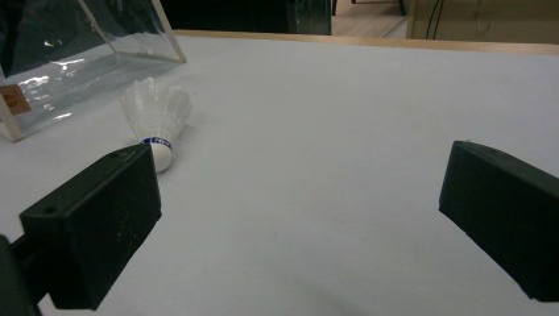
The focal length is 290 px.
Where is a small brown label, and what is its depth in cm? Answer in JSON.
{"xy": [20, 105], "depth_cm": 31.6}
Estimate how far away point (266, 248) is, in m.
0.169
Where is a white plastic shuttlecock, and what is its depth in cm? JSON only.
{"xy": [156, 105], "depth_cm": 25.4}
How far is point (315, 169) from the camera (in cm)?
21.8
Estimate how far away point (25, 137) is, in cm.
32.3
